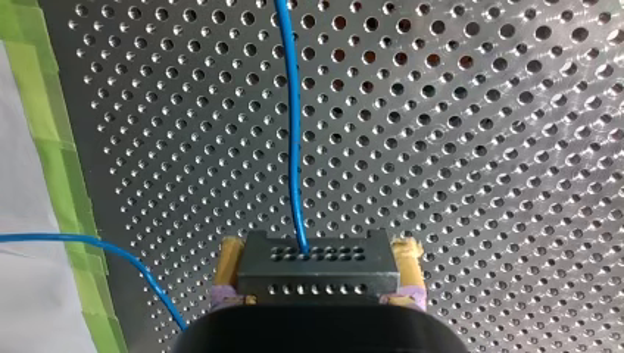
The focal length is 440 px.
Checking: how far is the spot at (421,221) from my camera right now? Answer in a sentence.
It's 35 centimetres away.
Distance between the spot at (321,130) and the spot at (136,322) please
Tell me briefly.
Around 32 centimetres, point to point.
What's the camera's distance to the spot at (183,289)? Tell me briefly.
Roughly 44 centimetres from the viewpoint.
